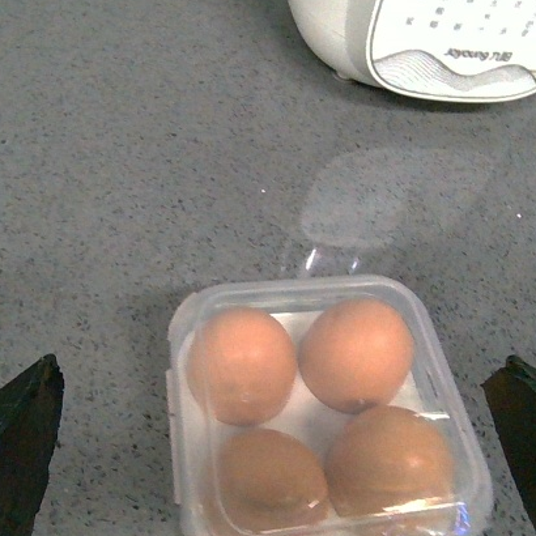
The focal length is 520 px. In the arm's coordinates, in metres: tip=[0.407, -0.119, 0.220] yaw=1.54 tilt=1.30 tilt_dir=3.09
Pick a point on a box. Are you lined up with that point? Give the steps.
Box: pixel (421, 532)
Spot straight below the gripper: (232, 520)
Error right in the image ≈ 0.060 m
Error up in the image ≈ -0.001 m
Image right, in the arm's axes = (cos(yaw), sin(yaw)) = (cos(1.54), sin(1.54)) = (0.031, 1.000)
Image up, in the arm's axes = (-sin(yaw), cos(yaw)) = (-1.000, 0.031)
Move = error right × image right + error up × image up = 0.060 × (0.031, 1.000) + (-0.001) × (-1.000, 0.031) = (0.003, 0.060) m
New position = tip + move = (0.407, -0.119) + (0.003, 0.060) = (0.410, -0.059) m
Length of the move = √(0.003² + 0.060²) = 0.060 m
Lined up (within 0.02 m)? 0.060 ≥ 0.02, so no
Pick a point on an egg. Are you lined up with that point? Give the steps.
Egg: pixel (357, 348)
Spot straight below the gripper: (232, 520)
Error right in the image ≈ 0.045 m
Error up in the image ≈ 0.056 m
Image right, in the arm's axes = (cos(yaw), sin(yaw)) = (cos(1.54), sin(1.54)) = (0.031, 1.000)
Image up, in the arm's axes = (-sin(yaw), cos(yaw)) = (-1.000, 0.031)
Move = error right × image right + error up × image up = 0.045 × (0.031, 1.000) + 0.056 × (-1.000, 0.031) = (-0.055, 0.047) m
New position = tip + move = (0.407, -0.119) + (-0.055, 0.047) = (0.352, -0.072) m
Length of the move = √((-0.055)² + 0.047²) = 0.072 m
Lined up (within 0.02 m)? 0.072 ≥ 0.02, so no
